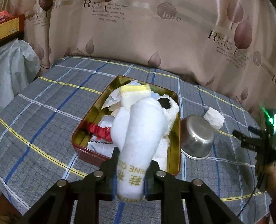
Comparing the red tin box at (91, 156) with the yellow-edged towel at (134, 94), the object at greater depth is the yellow-edged towel.
The distance of the red tin box at (91, 156) from the yellow-edged towel at (134, 94) is about 128 mm.
The distance between the lens and the beige leaf-print curtain at (151, 30) is 388 mm.
The range from the camera to the upturned steel bowl at (197, 137) is 236 mm.
